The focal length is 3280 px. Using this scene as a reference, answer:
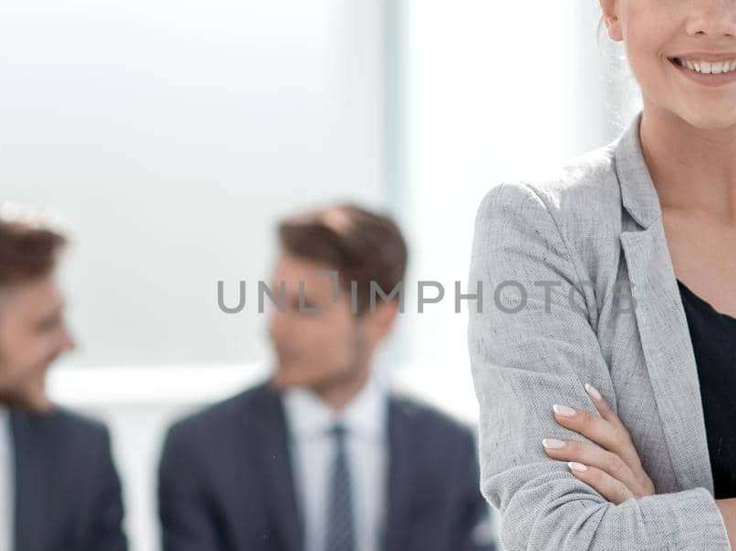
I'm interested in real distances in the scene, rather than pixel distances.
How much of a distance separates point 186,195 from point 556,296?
10.2 feet

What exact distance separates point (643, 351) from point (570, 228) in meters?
0.14

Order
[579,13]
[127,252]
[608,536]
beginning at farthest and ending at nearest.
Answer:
[127,252], [579,13], [608,536]

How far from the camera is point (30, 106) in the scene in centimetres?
1191

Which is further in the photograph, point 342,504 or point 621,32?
point 342,504

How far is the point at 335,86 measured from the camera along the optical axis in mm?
12273

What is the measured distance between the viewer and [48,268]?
5.91m

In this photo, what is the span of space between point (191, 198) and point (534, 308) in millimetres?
3126

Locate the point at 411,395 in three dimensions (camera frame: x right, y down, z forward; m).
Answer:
(0.08, 0.21, 5.77)

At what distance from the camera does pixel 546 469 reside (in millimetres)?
2536

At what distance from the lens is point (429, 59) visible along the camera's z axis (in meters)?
7.63

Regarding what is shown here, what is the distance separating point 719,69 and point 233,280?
0.76 metres

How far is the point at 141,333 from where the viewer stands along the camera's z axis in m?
4.32

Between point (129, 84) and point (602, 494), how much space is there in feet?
10.3

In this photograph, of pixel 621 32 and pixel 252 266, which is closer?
pixel 621 32

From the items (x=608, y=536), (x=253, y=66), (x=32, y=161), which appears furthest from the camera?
(x=32, y=161)

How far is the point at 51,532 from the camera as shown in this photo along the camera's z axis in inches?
228

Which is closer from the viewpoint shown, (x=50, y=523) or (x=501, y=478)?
(x=501, y=478)

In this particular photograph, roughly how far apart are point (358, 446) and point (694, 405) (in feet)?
11.8

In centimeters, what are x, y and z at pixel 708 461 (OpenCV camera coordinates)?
(27, 15, 258)

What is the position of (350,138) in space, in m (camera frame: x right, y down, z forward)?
(-0.05, -0.40, 9.53)

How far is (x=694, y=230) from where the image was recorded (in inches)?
107

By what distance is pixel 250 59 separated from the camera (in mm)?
5295
